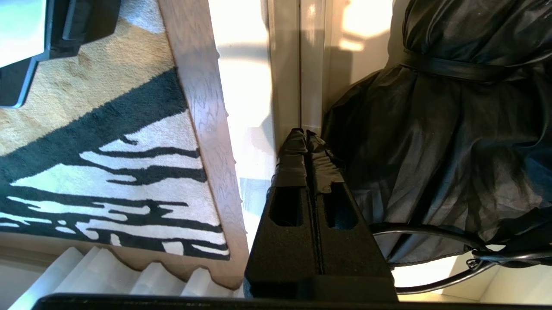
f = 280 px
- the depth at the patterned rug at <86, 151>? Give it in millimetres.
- Approx. 686 millimetres.
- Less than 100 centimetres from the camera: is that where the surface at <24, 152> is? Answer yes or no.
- Yes.
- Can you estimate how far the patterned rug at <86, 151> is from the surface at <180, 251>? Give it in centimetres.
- Approx. 39.2 centimetres.
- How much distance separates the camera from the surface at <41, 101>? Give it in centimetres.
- Approx. 62.6 centimetres.
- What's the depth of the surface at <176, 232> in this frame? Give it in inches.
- Approx. 31.5 inches.
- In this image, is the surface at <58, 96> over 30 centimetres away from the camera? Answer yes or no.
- Yes.
